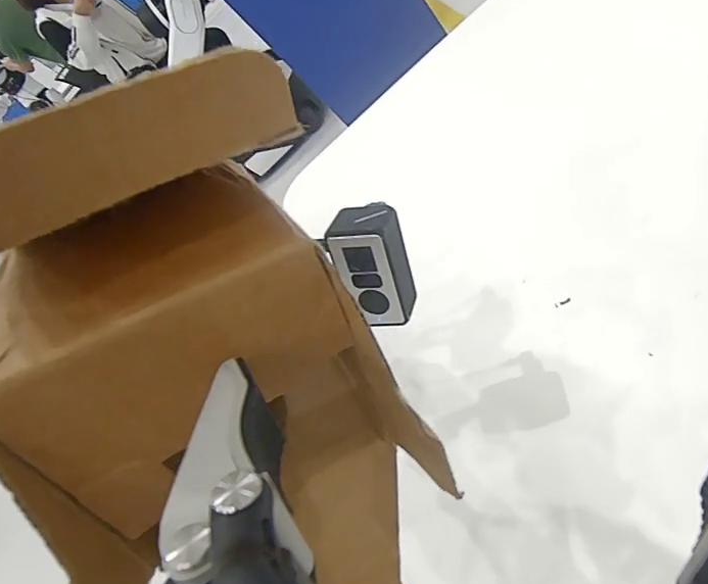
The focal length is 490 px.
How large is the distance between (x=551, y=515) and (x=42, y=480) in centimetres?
24.2

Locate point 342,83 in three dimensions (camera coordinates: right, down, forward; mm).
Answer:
(-18, -627, 1558)

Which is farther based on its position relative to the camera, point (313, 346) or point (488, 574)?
point (488, 574)

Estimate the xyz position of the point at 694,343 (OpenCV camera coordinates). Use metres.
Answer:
(0.200, 0.029, 0.250)

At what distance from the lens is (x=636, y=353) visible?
0.893 feet

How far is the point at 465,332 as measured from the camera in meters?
0.377

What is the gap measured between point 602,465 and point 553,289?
135 millimetres

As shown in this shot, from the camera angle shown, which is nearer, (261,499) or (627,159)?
(261,499)

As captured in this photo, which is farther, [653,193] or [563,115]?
[563,115]

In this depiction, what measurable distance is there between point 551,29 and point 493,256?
300mm

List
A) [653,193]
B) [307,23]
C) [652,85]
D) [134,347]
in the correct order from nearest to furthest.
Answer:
1. [134,347]
2. [653,193]
3. [652,85]
4. [307,23]

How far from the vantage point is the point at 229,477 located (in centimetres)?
9.2

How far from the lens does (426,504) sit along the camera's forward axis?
0.324 m

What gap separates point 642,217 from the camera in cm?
31.9

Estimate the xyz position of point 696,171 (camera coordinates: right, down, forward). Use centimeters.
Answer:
(24.2, -8.9, 30.7)

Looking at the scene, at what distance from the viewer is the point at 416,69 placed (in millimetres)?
666

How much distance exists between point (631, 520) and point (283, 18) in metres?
1.521

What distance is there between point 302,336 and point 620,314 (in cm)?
23.7

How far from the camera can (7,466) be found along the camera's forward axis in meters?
0.140

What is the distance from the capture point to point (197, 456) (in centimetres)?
10.0

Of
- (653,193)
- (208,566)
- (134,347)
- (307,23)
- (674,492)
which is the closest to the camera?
(208,566)

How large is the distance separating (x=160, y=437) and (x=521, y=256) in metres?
0.303

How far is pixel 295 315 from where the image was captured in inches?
5.77
